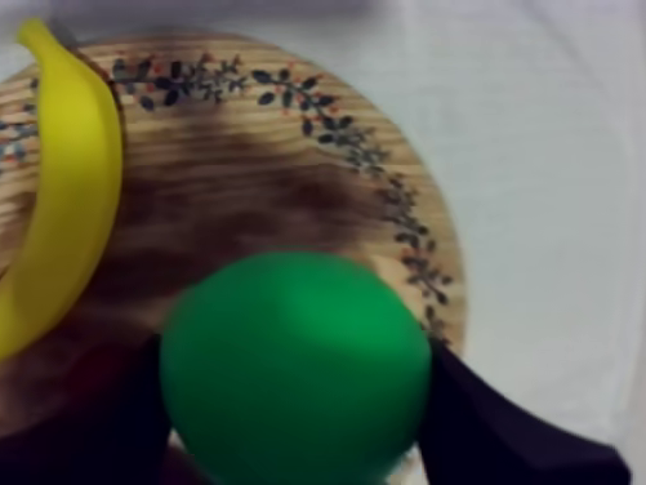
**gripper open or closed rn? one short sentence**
The gripper is closed around a smooth, rounded green object.

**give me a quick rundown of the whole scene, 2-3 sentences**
Two dark gripper jaws at the bottom hold a smooth, rounded green object. Behind it is a round wooden board with a leafy vine pattern and red dots around its edge, and a yellow banana is at the left. The board is on a pale, whitish surface.

**I'd like the distance from the camera to the round wooden board at (250,155). Use mm.**
213

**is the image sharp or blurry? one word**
Blurry

